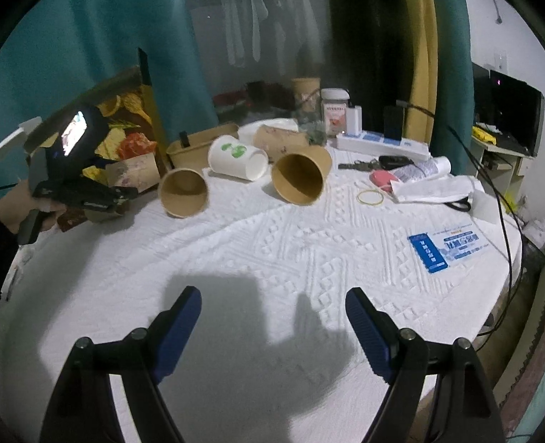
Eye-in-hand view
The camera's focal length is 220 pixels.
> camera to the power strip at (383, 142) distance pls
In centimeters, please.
About 35.7 centimeters.
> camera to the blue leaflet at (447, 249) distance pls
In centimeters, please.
About 18.4 centimeters.
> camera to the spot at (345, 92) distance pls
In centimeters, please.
About 40.9 centimeters.
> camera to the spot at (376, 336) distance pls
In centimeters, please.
About 7.1 centimeters.
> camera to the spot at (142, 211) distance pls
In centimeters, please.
About 34.1 centimeters.
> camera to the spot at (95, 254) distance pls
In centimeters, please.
About 26.5 centimeters.
